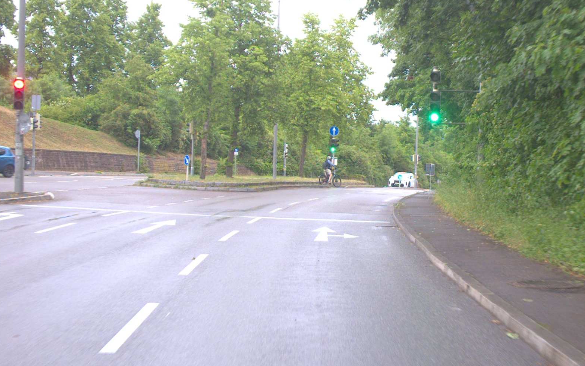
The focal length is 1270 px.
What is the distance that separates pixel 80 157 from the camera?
77.8 m

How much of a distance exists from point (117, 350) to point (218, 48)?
148 ft

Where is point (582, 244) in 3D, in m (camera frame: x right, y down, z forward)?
(3.79, 0.79, 16.60)

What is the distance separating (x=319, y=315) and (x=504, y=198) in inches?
674

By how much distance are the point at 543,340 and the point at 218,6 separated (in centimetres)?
4668

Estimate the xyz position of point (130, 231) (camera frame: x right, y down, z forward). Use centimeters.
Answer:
(-285, 85, 2248)

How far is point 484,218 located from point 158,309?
15875 mm

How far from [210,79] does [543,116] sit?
1307 inches

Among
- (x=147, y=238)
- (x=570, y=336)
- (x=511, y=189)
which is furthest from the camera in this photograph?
(x=511, y=189)

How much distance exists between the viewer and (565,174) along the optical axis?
766 inches

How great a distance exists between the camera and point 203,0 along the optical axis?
55045 millimetres

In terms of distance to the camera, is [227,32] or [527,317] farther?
[227,32]

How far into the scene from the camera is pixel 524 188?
2374 cm

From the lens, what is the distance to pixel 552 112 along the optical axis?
22630 mm

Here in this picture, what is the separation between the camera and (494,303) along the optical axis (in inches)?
496

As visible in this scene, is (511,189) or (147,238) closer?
(147,238)

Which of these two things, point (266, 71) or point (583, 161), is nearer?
point (583, 161)

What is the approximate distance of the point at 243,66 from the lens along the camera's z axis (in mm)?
55992

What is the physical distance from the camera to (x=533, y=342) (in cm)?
1023

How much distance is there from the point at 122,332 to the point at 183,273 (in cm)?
491

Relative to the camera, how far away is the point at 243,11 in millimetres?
61362

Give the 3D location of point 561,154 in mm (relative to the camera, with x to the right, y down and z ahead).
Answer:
(4637, -488, 21913)

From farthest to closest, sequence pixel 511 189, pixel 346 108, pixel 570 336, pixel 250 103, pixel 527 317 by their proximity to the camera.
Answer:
pixel 346 108 > pixel 250 103 > pixel 511 189 > pixel 527 317 > pixel 570 336
